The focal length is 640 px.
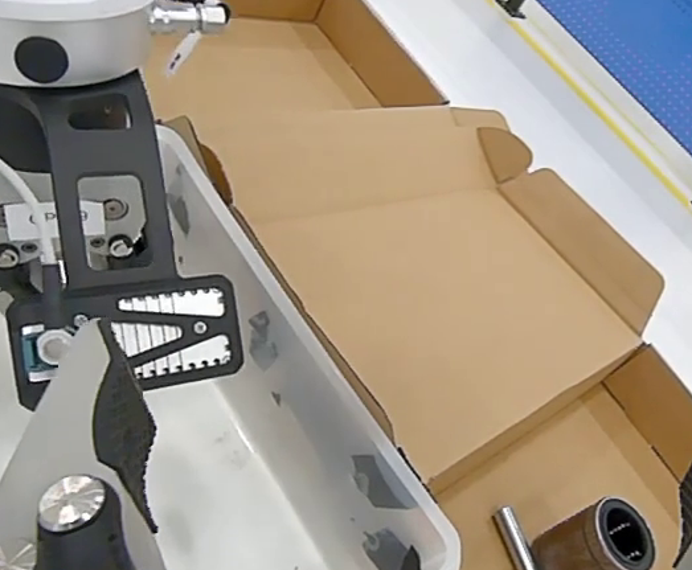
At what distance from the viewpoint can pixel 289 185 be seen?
47.8cm

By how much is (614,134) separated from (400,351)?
2.526 metres

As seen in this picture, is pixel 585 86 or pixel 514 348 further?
pixel 585 86

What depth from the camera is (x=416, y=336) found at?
433 millimetres

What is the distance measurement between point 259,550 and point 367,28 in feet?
1.742

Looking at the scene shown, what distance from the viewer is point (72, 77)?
0.745ft

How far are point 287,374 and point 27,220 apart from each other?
144 millimetres

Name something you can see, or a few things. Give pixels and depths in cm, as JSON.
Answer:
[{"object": "box", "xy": [439, 283], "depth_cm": 48.1}, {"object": "tray wall", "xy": [306, 415], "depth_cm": 35.6}, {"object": "dark bushing", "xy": [600, 548], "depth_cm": 37.0}]

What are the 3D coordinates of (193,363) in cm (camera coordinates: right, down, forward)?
(-5.1, 2.6, 21.9)

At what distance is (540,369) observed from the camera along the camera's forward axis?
0.455m

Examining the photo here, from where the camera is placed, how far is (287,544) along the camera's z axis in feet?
1.218

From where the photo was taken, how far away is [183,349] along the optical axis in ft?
0.718

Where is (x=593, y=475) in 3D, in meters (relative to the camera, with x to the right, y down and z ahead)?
(0.187, 0.155, 0.495)

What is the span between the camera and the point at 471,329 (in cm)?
45.7

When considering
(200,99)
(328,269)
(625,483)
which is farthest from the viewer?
(200,99)

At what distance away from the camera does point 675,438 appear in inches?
20.59

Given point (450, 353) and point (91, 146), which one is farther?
point (450, 353)

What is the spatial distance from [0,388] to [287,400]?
14.4cm
